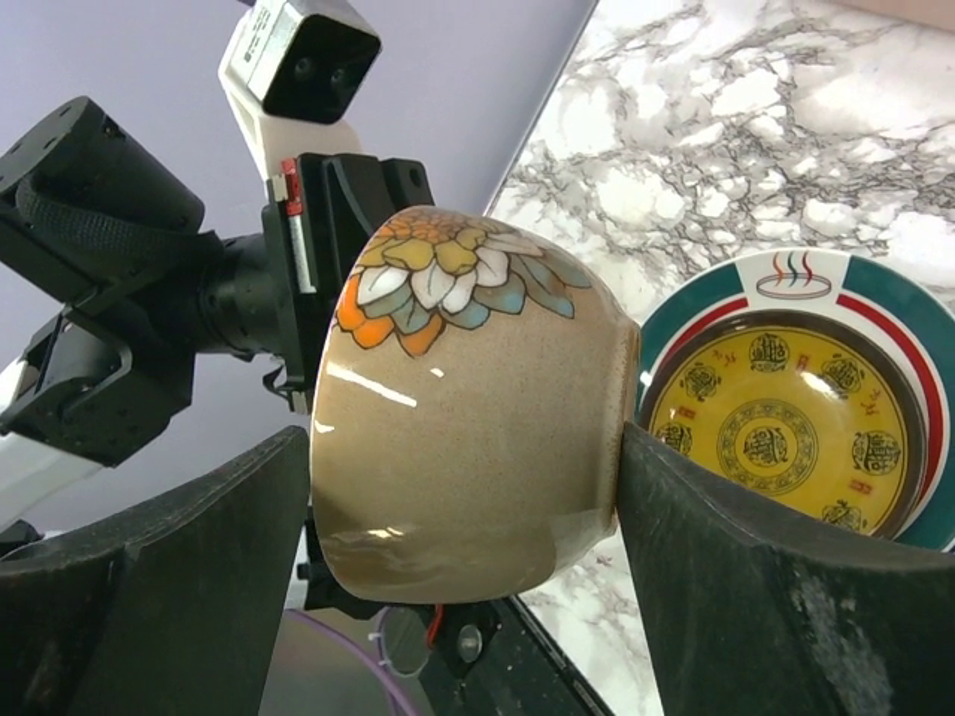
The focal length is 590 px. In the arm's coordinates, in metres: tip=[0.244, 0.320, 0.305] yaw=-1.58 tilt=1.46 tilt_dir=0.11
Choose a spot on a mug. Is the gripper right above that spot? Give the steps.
Mug: pixel (475, 391)
Where the gripper would land: (856, 576)
Error right in the picture ≈ 0.026 m (measured parallel to the ground, though from here the point appears left of the landing spot)
Error up in the picture ≈ -0.003 m
Picture right, in the arm's axes = (cos(yaw), sin(yaw)) = (cos(-1.58), sin(-1.58)) = (-0.009, -1.000)
Picture up, in the arm's axes = (-sin(yaw), cos(yaw)) = (1.000, -0.009)
Move = error right × picture right + error up × picture up = 0.026 × (-0.009, -1.000) + (-0.003) × (1.000, -0.009) = (-0.003, -0.026) m
Goal = tip + move = (0.244, 0.320) + (-0.003, -0.026) = (0.241, 0.294) m
Length of the move = √((-0.003)² + (-0.026)²) = 0.026 m
Lined up (within 0.02 m)? 0.026 ≥ 0.02, so no
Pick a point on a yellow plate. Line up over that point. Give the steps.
Yellow plate: pixel (778, 399)
Where the gripper would land: (856, 576)
Error right in the picture ≈ 0.002 m
Error up in the picture ≈ 0.092 m
Picture right, in the arm's axes = (cos(yaw), sin(yaw)) = (cos(-1.58), sin(-1.58)) = (-0.009, -1.000)
Picture up, in the arm's axes = (-sin(yaw), cos(yaw)) = (1.000, -0.009)
Move = error right × picture right + error up × picture up = 0.002 × (-0.009, -1.000) + 0.092 × (1.000, -0.009) = (0.092, -0.003) m
Goal = tip + move = (0.244, 0.320) + (0.092, -0.003) = (0.336, 0.317) m
Length of the move = √(0.092² + (-0.003)²) = 0.092 m
Lined up before moving (within 0.02 m)? 0.092 ≥ 0.02, so no
